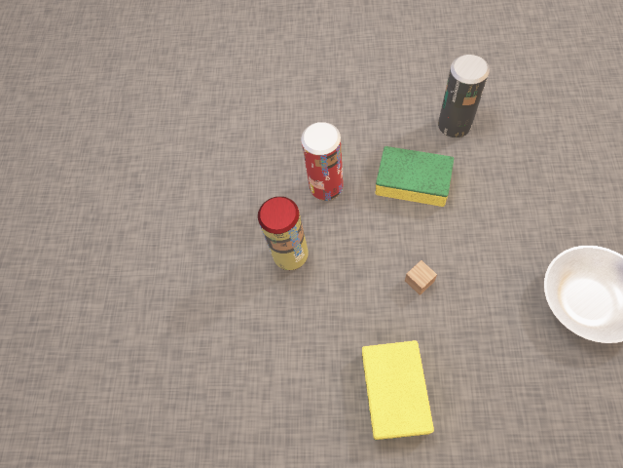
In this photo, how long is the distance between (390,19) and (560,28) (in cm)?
29.8

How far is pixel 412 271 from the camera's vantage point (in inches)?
27.59

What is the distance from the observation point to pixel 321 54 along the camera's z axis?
3.023 feet

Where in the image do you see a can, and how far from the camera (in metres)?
[323,160], 0.687 metres

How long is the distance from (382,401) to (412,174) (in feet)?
1.08

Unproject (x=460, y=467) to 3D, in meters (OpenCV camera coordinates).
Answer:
(0.182, 0.284, 0.621)

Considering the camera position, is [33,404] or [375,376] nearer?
[375,376]

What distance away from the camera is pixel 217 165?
32.99 inches

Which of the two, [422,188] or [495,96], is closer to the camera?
[422,188]

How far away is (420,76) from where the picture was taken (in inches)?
34.68

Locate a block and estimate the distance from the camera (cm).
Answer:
[421, 277], 69.6 cm

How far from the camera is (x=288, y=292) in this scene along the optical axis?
2.410 feet

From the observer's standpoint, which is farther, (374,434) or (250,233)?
(250,233)

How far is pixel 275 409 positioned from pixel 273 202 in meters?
0.27

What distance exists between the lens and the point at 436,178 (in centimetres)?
75.2

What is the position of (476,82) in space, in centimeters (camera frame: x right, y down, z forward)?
(22.8, -20.9, 70.3)

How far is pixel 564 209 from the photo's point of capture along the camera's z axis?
75.3 centimetres

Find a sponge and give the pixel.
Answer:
(414, 175)

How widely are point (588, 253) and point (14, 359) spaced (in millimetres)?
817

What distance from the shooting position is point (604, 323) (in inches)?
26.56
